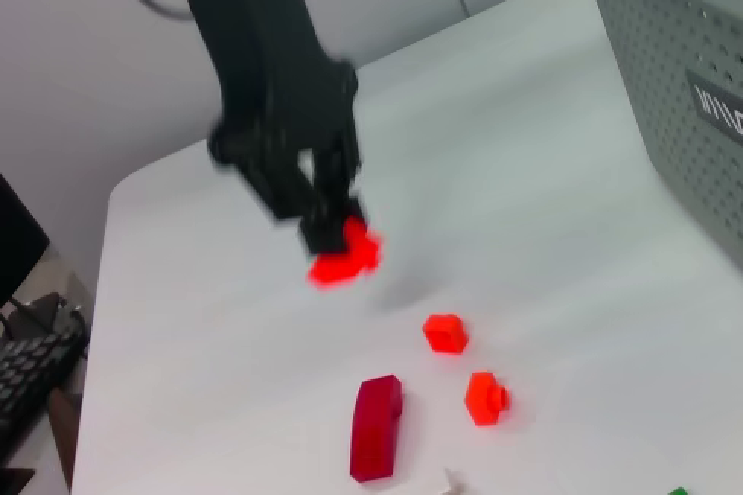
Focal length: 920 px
(1) To grasp the bright red block @ (489, 398), what opening width is needed? Tell me briefly.
Solution: roughly 0.7 inches
